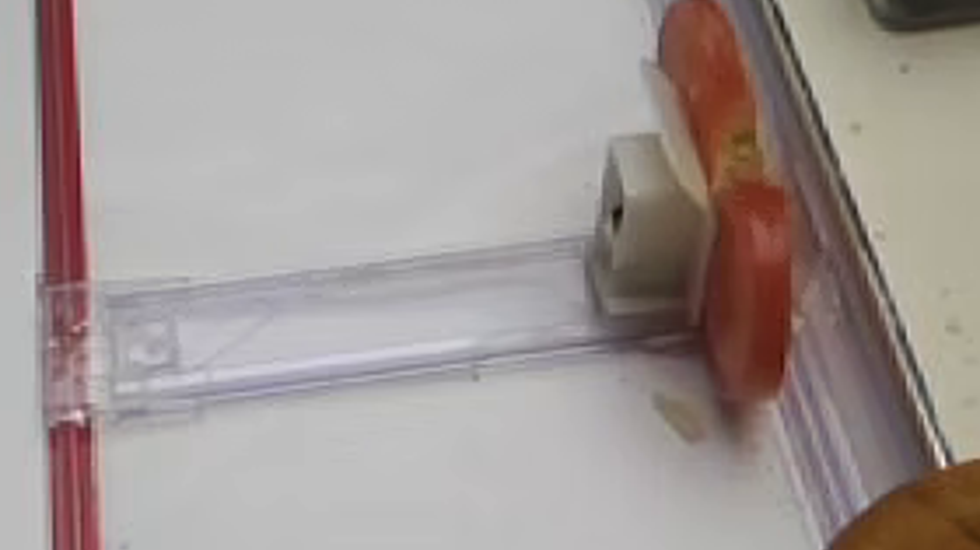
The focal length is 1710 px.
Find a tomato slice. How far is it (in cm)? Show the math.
Position in the image: (754, 257)
Opposite edges: (747, 180), (747, 401)
Size in the image = 401 - 180 = 221 px
Real size ≈ 4.5 cm
Depth = focal length × real size / size in the image = 1710 × 4.5 / 221 = 34.8 cm
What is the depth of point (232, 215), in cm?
43.0
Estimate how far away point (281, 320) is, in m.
0.411
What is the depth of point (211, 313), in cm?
41.3
